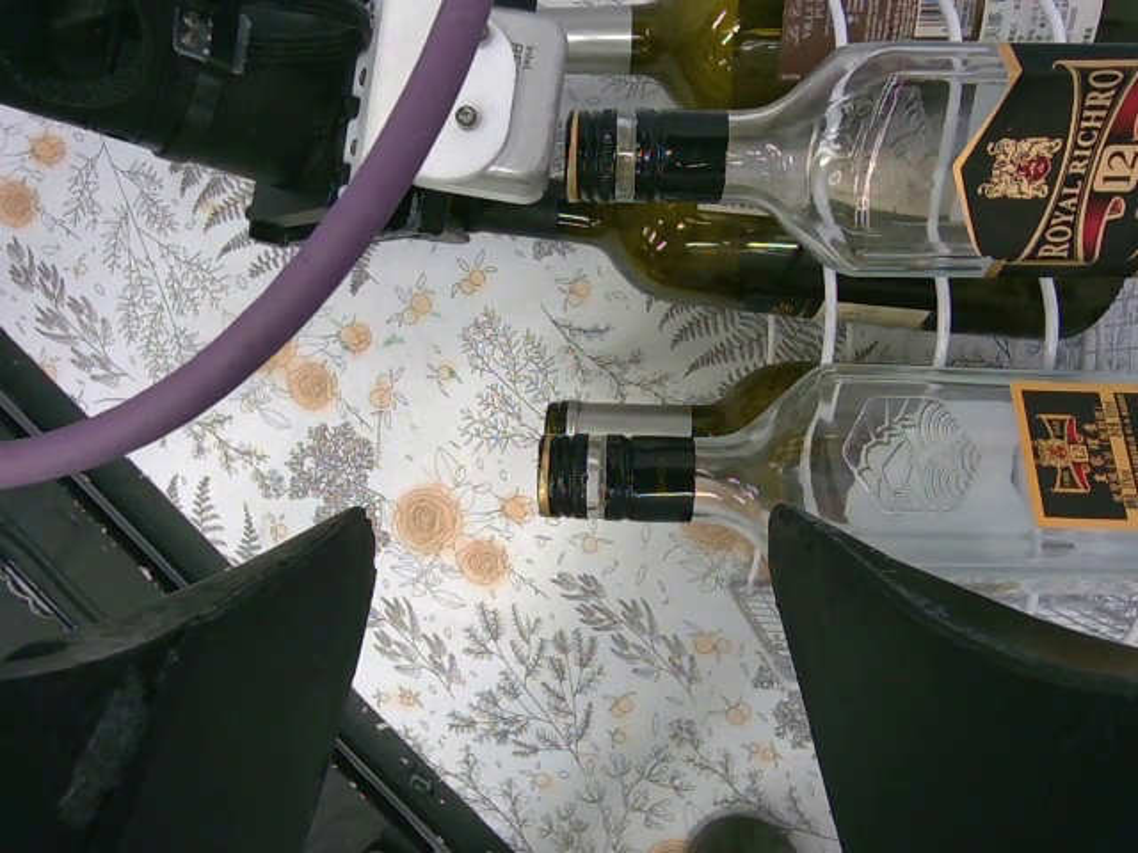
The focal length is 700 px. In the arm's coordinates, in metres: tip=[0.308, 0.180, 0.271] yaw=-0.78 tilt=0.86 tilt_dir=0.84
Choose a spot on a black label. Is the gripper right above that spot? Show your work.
Black label: pixel (1049, 173)
Going straight down, the gripper lands at: (583, 492)
Offset right in the picture ~ 0.133 m
Offset up in the picture ~ 0.093 m
Picture right, in the arm's axes = (cos(yaw), sin(yaw)) = (cos(-0.78), sin(-0.78)) = (0.711, -0.703)
Picture up, in the arm's axes = (-sin(yaw), cos(yaw)) = (0.703, 0.711)
Move = offset right * picture right + offset up * picture up = 0.133 * (0.711, -0.703) + 0.093 * (0.703, 0.711) = (0.160, -0.027) m
Target = tip + move = (0.308, 0.180) + (0.160, -0.027) = (0.468, 0.153) m
Distance to move = sqrt(0.160**2 + (-0.027)**2) = 0.162 m
Lined up (within 0.02 m)? 0.162 >= 0.02, so no
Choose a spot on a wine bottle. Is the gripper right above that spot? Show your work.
Wine bottle: pixel (681, 253)
Going straight down, the gripper lands at: (583, 492)
Offset right in the picture ~ 0.038 m
Offset up in the picture ~ 0.092 m
Picture right, in the arm's axes = (cos(yaw), sin(yaw)) = (cos(-0.78), sin(-0.78)) = (0.711, -0.703)
Picture up, in the arm's axes = (-sin(yaw), cos(yaw)) = (0.703, 0.711)
Move = offset right * picture right + offset up * picture up = 0.038 * (0.711, -0.703) + 0.092 * (0.703, 0.711) = (0.092, 0.039) m
Target = tip + move = (0.308, 0.180) + (0.092, 0.039) = (0.400, 0.219) m
Distance to move = sqrt(0.092**2 + 0.039**2) = 0.100 m
Lined up (within 0.02 m)? 0.100 >= 0.02, so no
